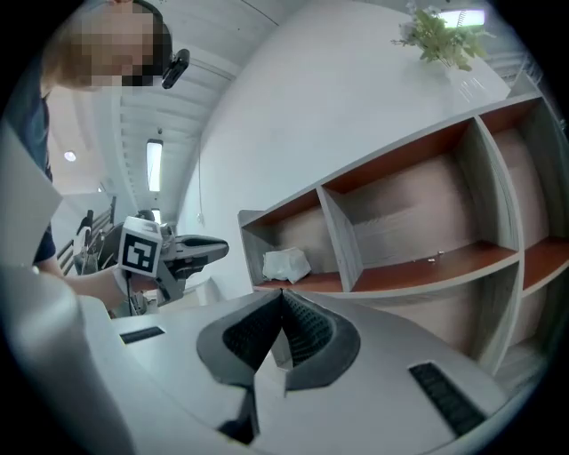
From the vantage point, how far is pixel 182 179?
2.285 meters

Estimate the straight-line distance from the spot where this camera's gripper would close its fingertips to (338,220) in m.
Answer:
0.196

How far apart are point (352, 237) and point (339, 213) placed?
0.078 metres

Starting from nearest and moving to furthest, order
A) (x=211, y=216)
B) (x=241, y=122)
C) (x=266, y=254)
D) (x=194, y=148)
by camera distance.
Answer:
(x=266, y=254) < (x=241, y=122) < (x=211, y=216) < (x=194, y=148)

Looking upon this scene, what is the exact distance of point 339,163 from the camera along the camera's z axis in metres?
0.341

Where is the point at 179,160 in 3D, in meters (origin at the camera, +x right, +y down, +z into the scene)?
(-1.791, -1.087, 1.795)

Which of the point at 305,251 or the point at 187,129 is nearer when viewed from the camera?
the point at 305,251

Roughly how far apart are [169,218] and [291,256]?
4776 millimetres

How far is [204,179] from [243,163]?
0.824 meters

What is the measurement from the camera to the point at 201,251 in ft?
0.731

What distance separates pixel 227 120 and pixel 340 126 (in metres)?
0.987

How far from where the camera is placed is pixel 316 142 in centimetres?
38.3

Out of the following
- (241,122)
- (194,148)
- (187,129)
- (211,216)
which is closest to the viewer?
(241,122)

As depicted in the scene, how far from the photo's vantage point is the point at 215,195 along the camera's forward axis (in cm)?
98.1

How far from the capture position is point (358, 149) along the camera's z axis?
0.984 feet

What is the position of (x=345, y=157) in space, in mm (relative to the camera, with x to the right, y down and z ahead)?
(165, -183, 327)

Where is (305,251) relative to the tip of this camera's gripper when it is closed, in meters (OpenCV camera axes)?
(0.073, 0.033, 0.320)

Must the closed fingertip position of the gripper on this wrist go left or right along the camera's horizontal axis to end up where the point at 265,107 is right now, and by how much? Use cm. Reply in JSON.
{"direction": "left", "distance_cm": 9.2}

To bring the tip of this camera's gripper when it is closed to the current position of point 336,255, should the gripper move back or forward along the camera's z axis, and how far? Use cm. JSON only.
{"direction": "forward", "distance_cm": 12.2}

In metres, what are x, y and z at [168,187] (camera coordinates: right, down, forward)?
(-2.515, -0.811, 2.305)

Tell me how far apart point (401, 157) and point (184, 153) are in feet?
8.508

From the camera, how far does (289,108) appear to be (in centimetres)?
44.4

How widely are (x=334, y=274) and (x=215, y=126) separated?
1.535 metres

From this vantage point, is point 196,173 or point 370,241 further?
point 196,173

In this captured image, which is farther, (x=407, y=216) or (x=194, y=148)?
(x=194, y=148)

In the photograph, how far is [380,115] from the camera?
244 millimetres

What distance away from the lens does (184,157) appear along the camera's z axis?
179.2cm
